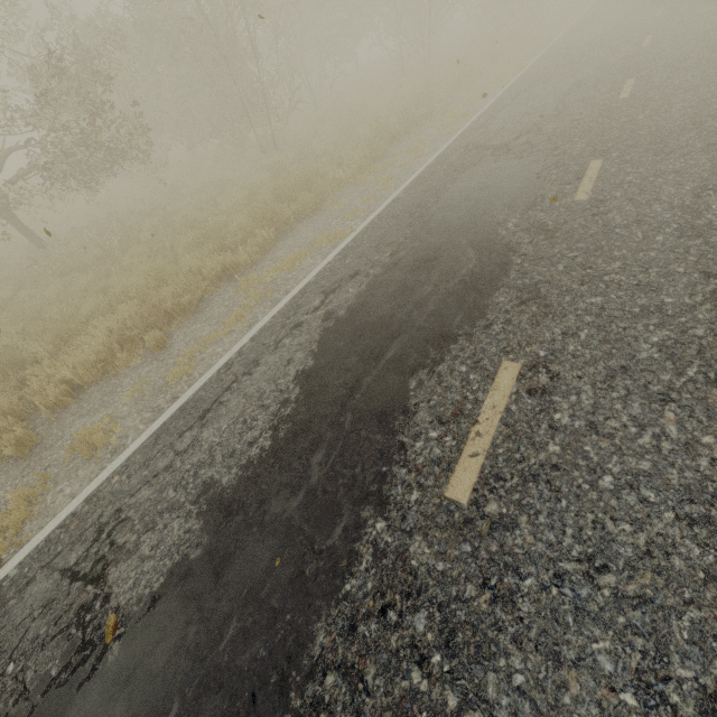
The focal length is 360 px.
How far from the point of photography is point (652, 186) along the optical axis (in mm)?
5047

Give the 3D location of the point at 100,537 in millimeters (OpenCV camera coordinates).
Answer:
(-2454, 1698, 3406)

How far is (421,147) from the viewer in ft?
33.3

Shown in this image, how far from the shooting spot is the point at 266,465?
3.42m

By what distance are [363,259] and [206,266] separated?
11.0 feet

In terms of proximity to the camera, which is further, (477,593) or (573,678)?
(477,593)

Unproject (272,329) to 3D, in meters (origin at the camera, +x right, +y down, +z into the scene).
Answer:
(-1.25, -0.42, 5.22)

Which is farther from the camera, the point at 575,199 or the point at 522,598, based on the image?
the point at 575,199

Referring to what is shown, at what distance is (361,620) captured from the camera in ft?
7.57

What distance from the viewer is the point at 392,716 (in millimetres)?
1954

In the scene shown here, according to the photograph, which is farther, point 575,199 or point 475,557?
point 575,199

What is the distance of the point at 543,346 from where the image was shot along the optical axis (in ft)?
11.5

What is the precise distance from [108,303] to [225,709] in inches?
302

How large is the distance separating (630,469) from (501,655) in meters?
1.51

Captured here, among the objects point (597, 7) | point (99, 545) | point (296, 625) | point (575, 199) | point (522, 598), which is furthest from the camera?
point (597, 7)

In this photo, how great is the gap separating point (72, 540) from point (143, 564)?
1057 millimetres

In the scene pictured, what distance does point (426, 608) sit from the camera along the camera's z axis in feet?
7.40

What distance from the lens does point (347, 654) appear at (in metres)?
2.20

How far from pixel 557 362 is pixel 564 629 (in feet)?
6.89

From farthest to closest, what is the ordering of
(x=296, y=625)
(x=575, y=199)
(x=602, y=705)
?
(x=575, y=199)
(x=296, y=625)
(x=602, y=705)

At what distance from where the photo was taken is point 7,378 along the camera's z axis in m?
6.36

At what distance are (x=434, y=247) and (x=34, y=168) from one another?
40.8 ft

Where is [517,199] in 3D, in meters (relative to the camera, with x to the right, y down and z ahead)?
(2.59, -2.59, 5.85)
